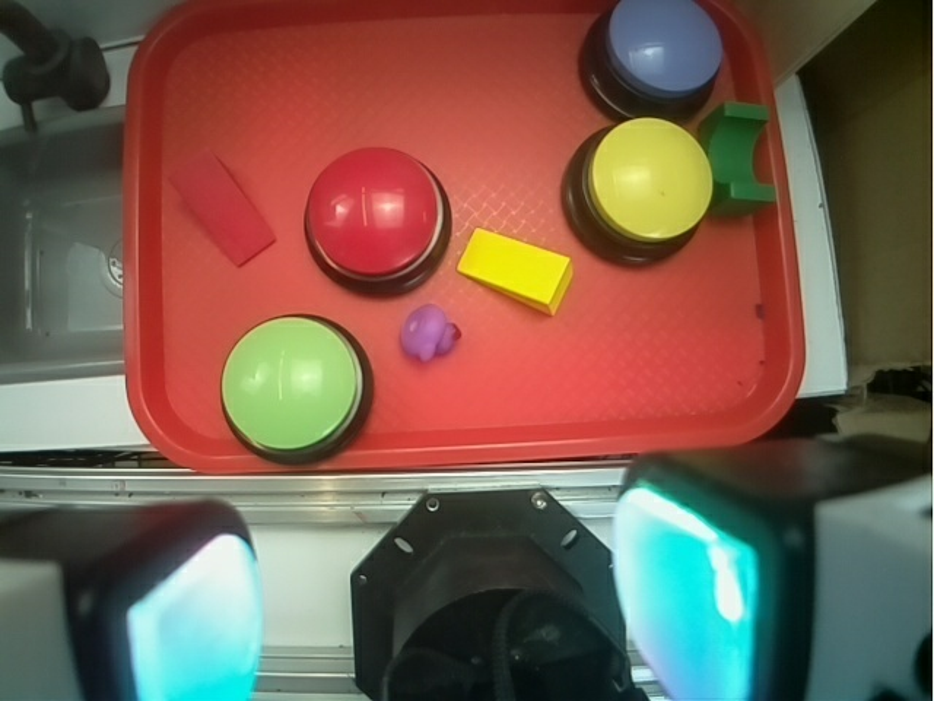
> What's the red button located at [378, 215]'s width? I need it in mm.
Looks like 78 millimetres.
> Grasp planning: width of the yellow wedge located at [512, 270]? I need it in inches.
My estimate is 1.3 inches.
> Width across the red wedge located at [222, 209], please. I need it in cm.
About 3.1 centimetres across.
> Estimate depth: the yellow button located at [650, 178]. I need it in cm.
Roughly 26.3 centimetres.
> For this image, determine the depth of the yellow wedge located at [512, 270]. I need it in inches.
It's about 11.1 inches away.
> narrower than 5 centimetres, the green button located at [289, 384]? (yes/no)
No
